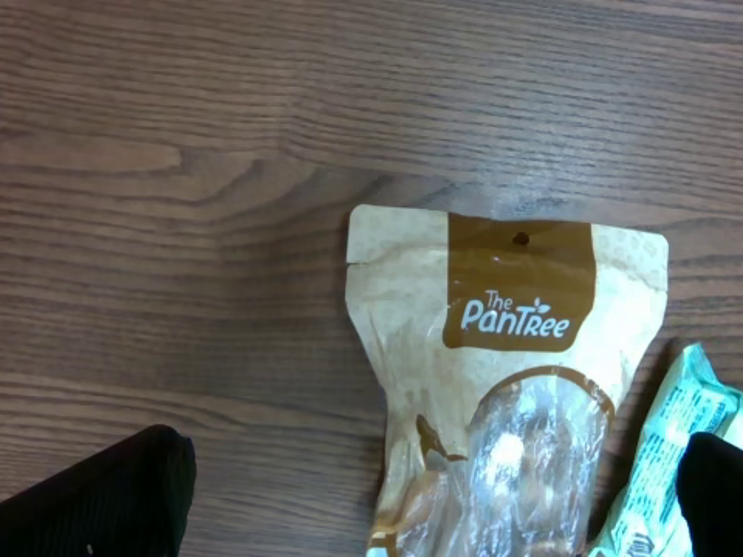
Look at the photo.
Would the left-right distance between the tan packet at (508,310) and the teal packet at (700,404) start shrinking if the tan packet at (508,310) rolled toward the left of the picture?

no

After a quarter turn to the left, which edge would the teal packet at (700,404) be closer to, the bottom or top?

top

